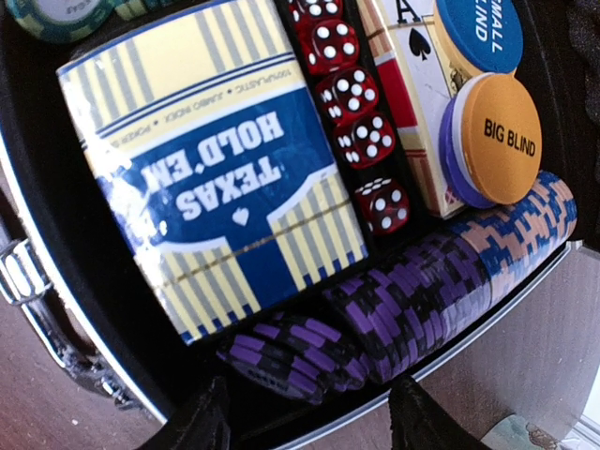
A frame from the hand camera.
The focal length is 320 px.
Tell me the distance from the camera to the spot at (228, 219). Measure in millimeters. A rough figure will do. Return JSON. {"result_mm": 84}
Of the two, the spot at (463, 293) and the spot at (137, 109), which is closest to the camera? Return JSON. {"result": "spot at (137, 109)"}
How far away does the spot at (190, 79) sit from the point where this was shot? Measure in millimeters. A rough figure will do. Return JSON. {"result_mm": 74}
